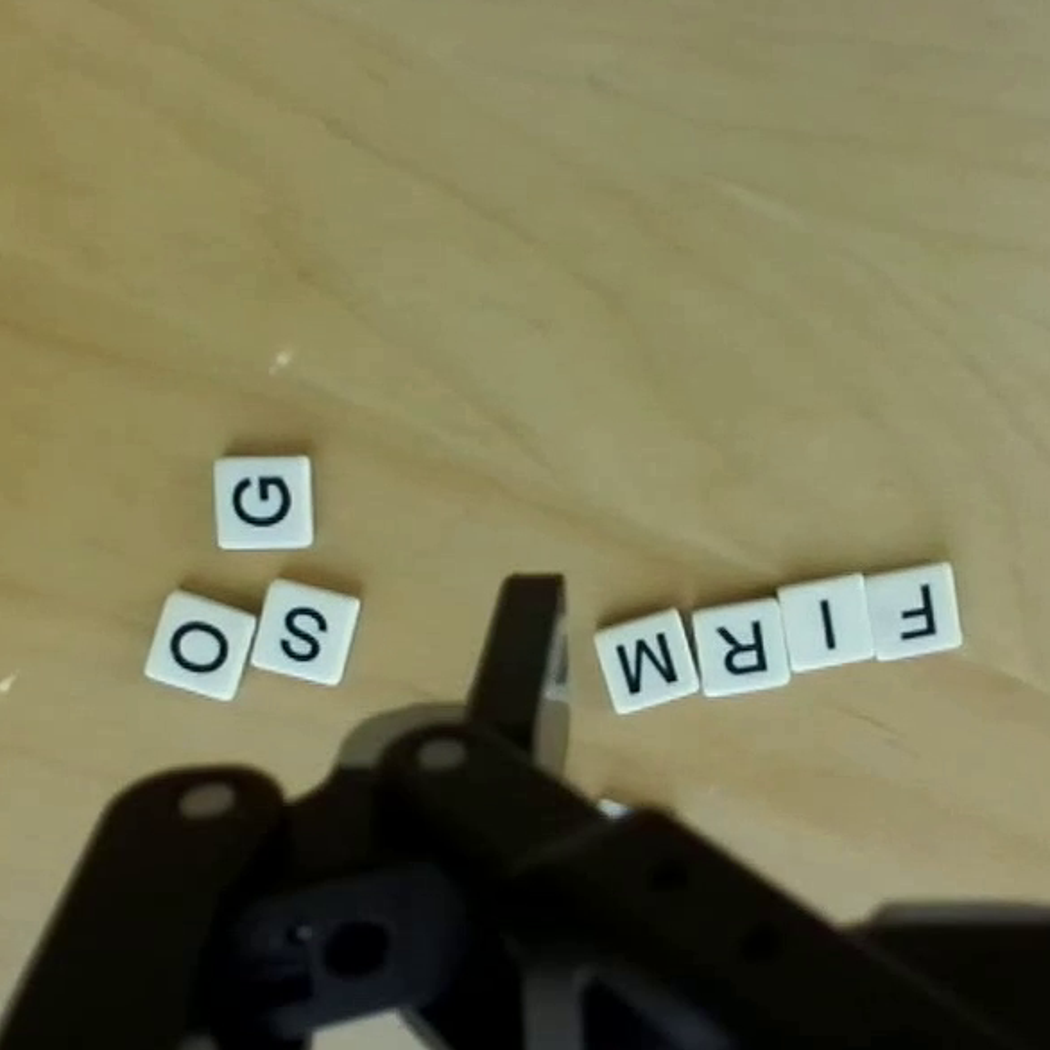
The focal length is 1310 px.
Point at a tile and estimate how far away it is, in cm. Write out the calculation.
Position in the image: (196, 656)
Endpoints: (156, 632), (246, 660)
Size in the image = √((246 - 156)² + (660 - 632)²) = 94 px
Actual size ≈ 1.9 cm
Distance = focal length · actual size / size in the image = 1310 · 1.9 / 94 = 26.5 cm
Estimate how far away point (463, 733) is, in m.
0.117
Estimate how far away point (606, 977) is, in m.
0.088
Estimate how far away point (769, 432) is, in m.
0.278
